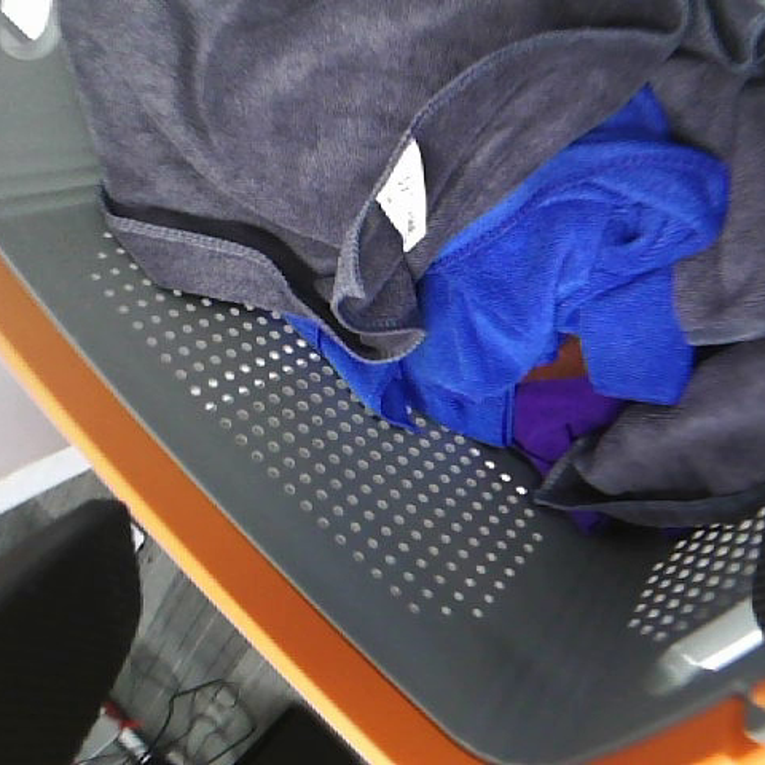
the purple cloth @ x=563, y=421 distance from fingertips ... 27 cm
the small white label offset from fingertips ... left by 1 cm, up by 2 cm, forward by 17 cm
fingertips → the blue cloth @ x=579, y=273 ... 22 cm
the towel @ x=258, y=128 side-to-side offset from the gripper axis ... left by 8 cm
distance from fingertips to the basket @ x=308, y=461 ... 24 cm
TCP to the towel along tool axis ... 24 cm
